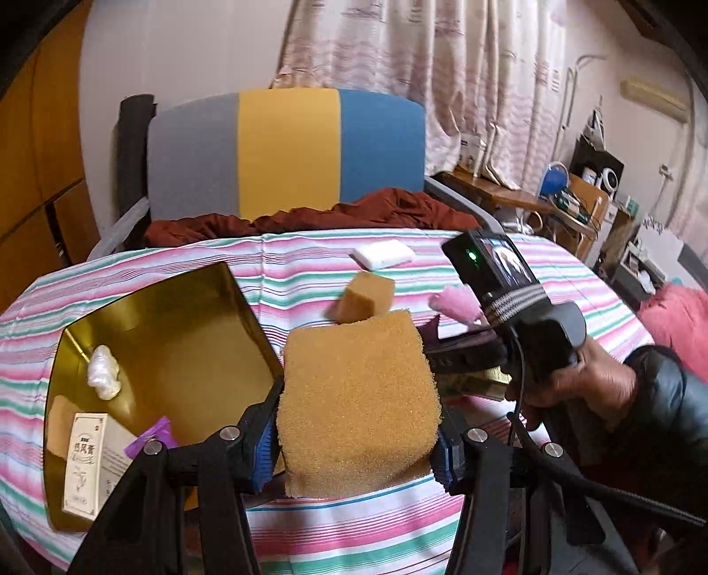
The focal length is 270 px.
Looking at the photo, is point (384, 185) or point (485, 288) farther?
point (384, 185)

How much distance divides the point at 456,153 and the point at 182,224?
1.263 m

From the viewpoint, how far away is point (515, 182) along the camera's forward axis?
1291 mm

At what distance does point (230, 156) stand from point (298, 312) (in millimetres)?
788

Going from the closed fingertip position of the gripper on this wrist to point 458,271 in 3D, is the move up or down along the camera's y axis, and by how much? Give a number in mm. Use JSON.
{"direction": "up", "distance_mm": 63}

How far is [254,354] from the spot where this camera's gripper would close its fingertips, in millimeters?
188

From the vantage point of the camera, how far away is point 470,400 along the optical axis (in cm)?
26.2

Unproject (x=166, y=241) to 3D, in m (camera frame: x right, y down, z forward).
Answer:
(-0.395, -0.147, 0.472)

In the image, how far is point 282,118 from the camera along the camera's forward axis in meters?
0.775

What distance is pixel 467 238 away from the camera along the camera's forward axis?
17.8 cm

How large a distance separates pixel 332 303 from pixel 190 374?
200 mm

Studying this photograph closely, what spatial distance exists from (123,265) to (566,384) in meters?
0.668

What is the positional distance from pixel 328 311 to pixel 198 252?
0.284m

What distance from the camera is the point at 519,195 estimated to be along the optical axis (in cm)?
107.5

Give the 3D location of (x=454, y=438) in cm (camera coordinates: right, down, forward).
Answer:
(3.2, 4.0, 7.3)

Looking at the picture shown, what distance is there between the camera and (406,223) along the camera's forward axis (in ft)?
2.277

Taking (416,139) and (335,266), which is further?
(416,139)

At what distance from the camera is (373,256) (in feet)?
1.419

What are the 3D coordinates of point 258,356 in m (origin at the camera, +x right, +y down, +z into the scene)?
(-0.102, 0.051, 0.283)

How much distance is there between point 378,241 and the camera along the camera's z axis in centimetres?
51.3

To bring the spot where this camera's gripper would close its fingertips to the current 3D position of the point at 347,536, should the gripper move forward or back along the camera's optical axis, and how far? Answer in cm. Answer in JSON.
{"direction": "forward", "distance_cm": 2.5}

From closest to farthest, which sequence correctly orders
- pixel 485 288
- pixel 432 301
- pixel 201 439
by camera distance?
pixel 485 288, pixel 201 439, pixel 432 301

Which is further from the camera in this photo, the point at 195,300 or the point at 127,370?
the point at 195,300

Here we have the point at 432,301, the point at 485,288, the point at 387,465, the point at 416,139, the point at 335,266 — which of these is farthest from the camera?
the point at 416,139

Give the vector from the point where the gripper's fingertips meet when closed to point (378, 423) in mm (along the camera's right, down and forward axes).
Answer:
(9, 3, -45)

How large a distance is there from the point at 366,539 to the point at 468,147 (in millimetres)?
1497

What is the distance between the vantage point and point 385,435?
82mm
